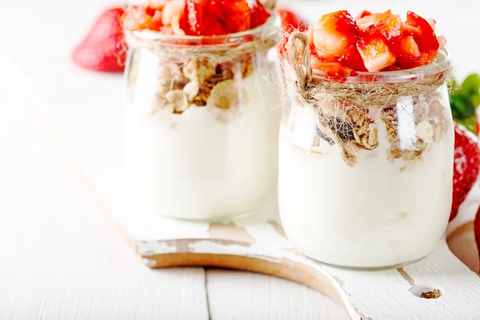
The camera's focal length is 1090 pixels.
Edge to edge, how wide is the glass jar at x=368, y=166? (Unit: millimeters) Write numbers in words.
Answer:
Sixty-nine millimetres.
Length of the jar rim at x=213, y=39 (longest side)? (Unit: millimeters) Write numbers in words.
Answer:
Sixty-three millimetres.
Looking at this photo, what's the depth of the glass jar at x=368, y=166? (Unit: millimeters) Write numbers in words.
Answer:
Four hundred five millimetres.
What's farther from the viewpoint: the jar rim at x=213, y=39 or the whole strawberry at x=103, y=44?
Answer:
The whole strawberry.
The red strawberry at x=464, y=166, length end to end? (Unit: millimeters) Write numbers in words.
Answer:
Forty millimetres.
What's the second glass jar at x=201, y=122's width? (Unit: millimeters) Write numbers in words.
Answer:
Sixty-six millimetres.
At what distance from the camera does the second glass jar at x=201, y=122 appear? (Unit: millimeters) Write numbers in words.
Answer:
Four hundred forty-nine millimetres.
